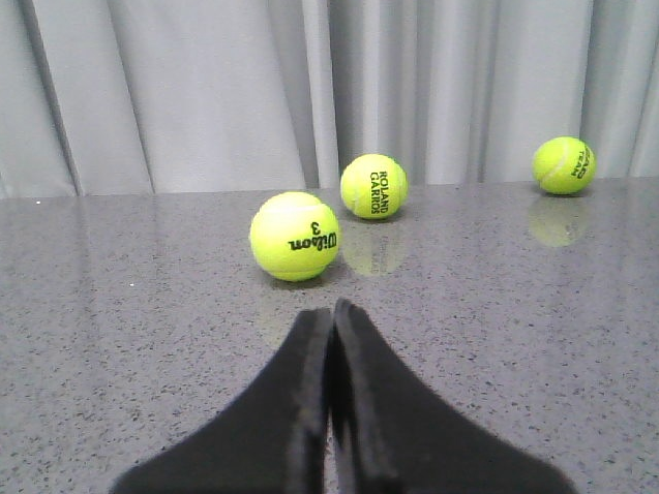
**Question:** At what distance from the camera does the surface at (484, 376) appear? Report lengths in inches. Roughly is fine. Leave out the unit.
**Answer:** 11

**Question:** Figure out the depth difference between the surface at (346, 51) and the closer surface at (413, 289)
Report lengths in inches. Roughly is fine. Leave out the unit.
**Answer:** 10

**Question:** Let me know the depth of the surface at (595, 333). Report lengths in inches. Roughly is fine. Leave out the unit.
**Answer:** 12

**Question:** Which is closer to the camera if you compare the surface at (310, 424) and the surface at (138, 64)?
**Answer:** surface at (310, 424)

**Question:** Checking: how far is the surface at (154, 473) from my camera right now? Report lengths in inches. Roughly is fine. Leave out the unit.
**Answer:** 2

